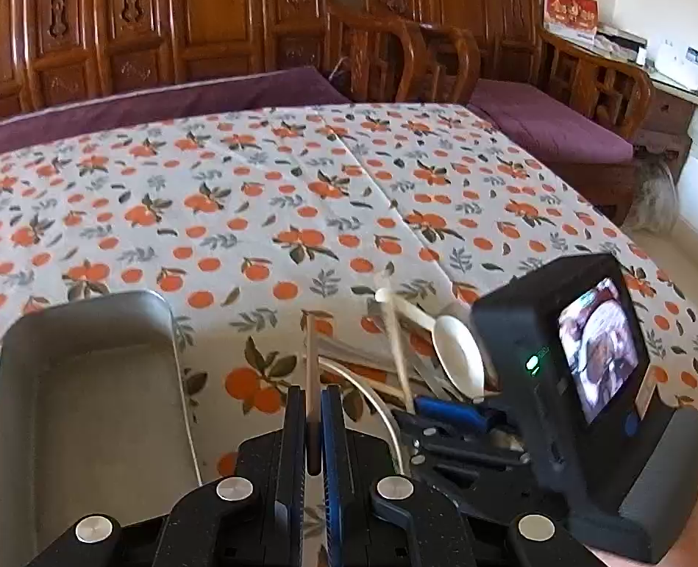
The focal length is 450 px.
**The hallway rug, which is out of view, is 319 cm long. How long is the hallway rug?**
319 cm

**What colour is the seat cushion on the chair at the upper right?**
The seat cushion is purple.

**Calculate the distance from the tray at pixel column 21, row 376 to the spot at column 399, row 132. (Unit: millimetres)**
591

**Measure the straight-line distance from the spot at column 591, row 455 to the spot at column 652, row 253. (Unit: millimetres)**
1706

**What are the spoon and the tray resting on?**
They are on a table covered with a cloth printed with fruit and leaves.

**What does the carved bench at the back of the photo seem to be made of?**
Dark brown wood

